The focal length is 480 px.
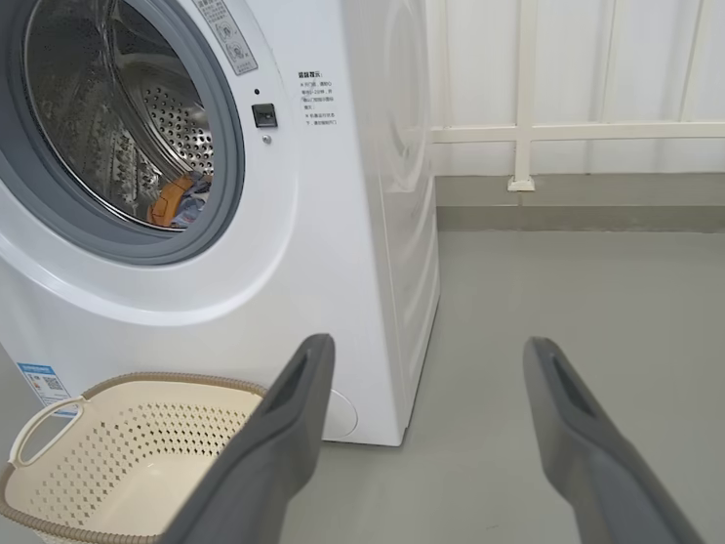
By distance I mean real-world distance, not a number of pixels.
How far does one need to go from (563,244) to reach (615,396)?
498 millimetres

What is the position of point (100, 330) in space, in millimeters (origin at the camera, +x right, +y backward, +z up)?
(-329, -641, -74)

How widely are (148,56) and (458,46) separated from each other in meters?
0.67

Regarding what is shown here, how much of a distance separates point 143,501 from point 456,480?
0.40 meters

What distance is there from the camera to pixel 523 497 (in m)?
0.54

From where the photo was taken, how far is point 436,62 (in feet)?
3.62

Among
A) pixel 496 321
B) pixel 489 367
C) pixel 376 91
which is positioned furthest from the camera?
pixel 496 321

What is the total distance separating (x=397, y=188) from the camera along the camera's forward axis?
1.808ft

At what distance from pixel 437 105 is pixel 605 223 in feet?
1.63

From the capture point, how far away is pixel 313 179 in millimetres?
453

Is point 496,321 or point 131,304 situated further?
point 496,321

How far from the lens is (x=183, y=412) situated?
0.65 m

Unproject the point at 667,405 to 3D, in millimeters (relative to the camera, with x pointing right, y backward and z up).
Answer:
(424, -621, -187)

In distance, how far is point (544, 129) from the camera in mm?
1098

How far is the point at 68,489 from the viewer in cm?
60.1

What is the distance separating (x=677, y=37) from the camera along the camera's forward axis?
38.14 inches

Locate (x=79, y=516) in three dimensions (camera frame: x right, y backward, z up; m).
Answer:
(-0.341, -0.608, -0.296)

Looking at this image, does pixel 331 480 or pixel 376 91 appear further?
pixel 331 480

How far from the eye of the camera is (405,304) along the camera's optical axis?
60.7cm

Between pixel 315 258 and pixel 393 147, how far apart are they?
6.12 inches

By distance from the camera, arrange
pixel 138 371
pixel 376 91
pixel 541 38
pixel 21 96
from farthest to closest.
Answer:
pixel 541 38 > pixel 138 371 > pixel 21 96 > pixel 376 91

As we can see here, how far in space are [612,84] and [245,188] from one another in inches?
36.74

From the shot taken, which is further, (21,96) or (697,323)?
(697,323)
